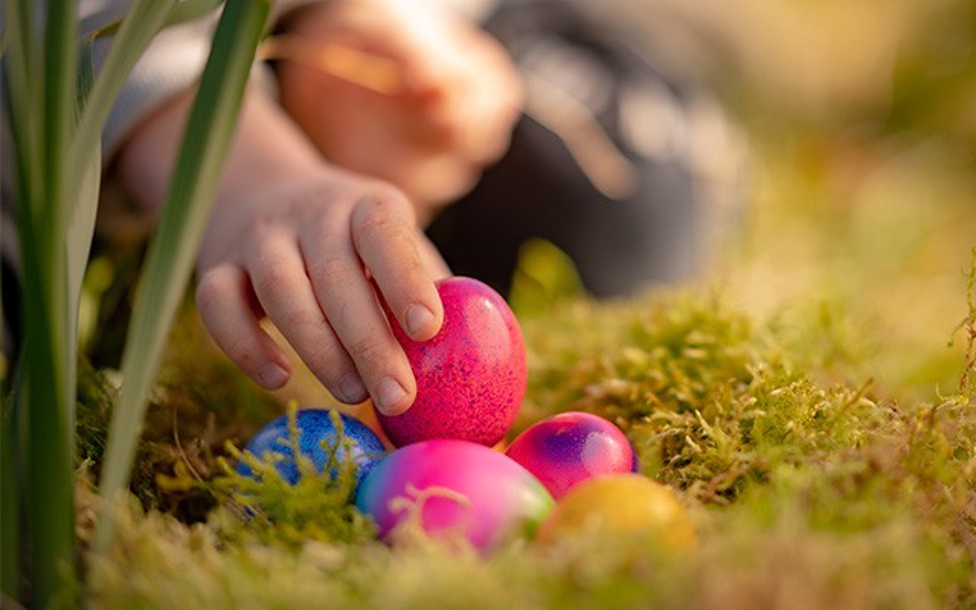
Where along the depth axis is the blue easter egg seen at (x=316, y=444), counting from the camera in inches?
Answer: 21.9
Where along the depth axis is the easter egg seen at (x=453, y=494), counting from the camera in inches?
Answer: 19.8
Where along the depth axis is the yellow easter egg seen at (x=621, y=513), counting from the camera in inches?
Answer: 19.1
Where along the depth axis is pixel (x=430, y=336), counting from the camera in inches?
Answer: 21.6
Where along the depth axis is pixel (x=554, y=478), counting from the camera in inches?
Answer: 21.6
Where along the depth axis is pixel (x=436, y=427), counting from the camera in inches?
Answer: 22.2
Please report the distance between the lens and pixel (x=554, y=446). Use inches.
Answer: 21.8
